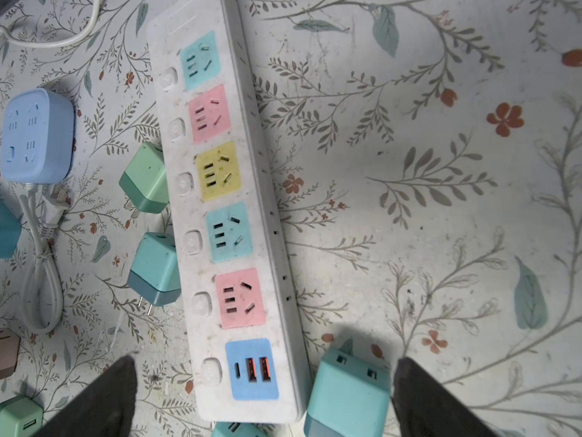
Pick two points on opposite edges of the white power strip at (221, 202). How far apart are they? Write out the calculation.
Actual size: about 8.0 cm
Endpoints: (171, 209), (274, 195)
Size in the image = sqrt((274 - 171)^2 + (209 - 195)^2) = 104 px
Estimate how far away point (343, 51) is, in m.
0.195
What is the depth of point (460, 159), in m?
0.161
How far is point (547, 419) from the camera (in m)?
0.139
